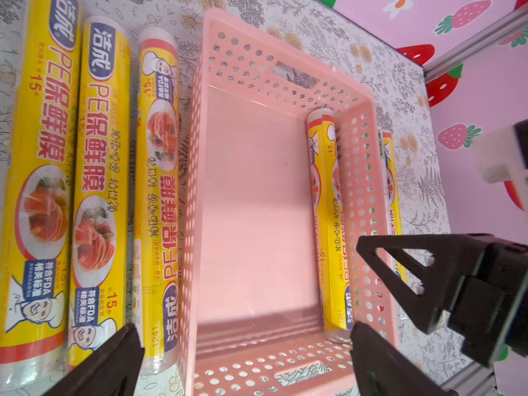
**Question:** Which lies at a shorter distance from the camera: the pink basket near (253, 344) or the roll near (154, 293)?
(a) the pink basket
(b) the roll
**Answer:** (b)

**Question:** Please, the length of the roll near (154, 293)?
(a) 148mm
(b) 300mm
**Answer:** (b)

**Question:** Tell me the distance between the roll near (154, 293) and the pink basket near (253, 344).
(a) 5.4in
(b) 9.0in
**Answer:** (a)

